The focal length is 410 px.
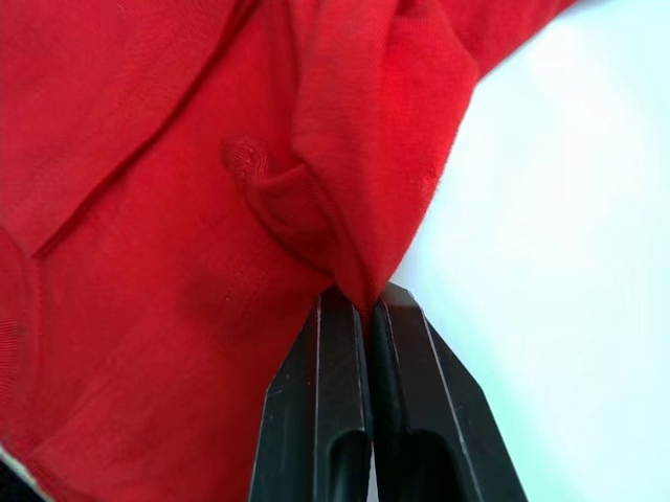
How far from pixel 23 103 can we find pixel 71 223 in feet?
0.127

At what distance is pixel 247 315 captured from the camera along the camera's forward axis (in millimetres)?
96

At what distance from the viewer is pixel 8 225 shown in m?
0.102

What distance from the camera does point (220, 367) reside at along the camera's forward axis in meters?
0.095

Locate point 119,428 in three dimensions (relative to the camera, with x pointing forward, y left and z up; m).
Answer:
(0.092, 0.049, -0.041)

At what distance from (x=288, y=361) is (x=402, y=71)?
0.064 m

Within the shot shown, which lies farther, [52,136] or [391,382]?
[52,136]

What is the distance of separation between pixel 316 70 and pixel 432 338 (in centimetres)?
5.7

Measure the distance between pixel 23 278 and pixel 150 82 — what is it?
61 millimetres

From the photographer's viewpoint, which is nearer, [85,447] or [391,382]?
[391,382]

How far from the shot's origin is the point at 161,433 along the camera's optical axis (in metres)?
0.092

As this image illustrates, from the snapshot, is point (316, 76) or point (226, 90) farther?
point (226, 90)

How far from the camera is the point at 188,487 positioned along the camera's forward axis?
0.287 feet

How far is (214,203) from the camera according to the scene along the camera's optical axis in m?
0.106

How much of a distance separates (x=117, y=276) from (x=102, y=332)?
0.56 inches

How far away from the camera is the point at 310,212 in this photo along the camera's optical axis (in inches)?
3.32

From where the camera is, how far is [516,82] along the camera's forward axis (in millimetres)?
117

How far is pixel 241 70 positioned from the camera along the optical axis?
0.114m

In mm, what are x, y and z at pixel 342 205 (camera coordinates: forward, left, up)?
(77, -1, 8)

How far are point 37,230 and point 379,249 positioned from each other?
89 millimetres

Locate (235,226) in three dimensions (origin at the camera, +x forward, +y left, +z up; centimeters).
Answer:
(10.2, 2.5, 0.5)
